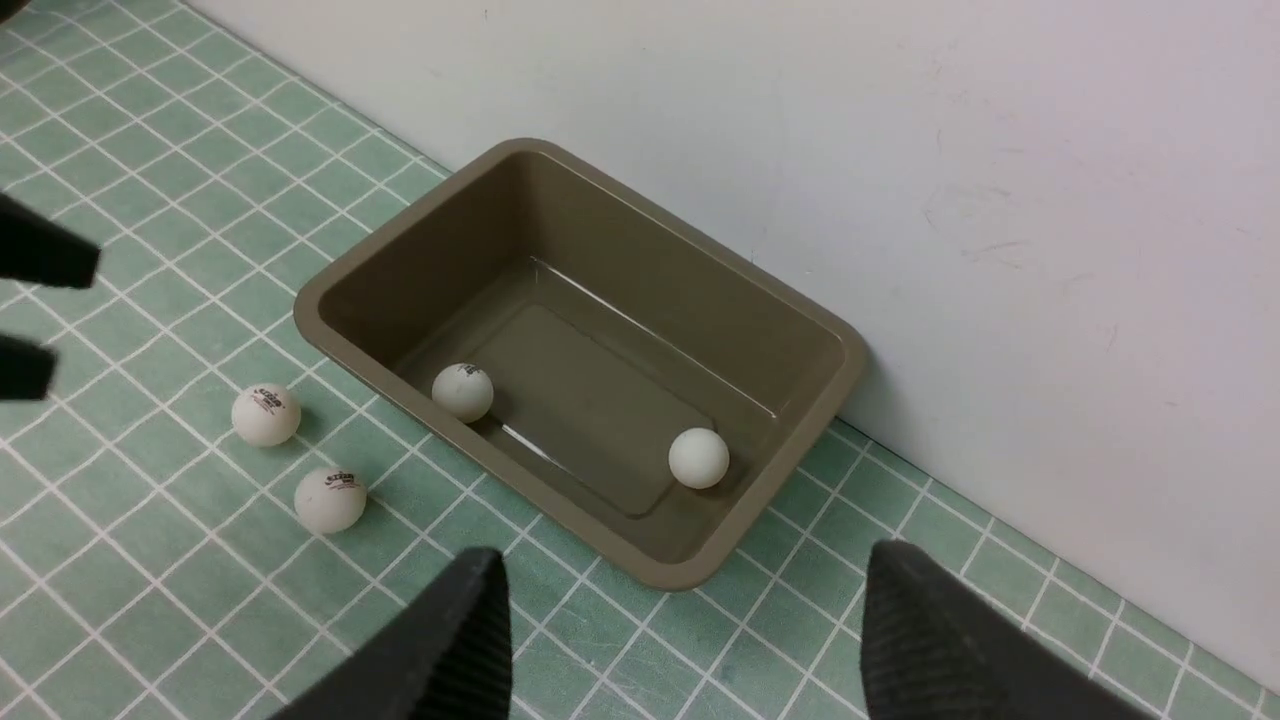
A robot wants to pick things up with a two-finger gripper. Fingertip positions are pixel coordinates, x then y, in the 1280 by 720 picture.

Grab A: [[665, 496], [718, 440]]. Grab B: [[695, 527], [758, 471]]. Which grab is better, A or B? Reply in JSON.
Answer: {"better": "A", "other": "slips"}

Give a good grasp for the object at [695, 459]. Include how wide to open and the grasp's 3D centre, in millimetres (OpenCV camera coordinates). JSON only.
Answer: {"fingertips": [[665, 510], [697, 422]], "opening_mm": 73, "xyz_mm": [15, 60, 609]}

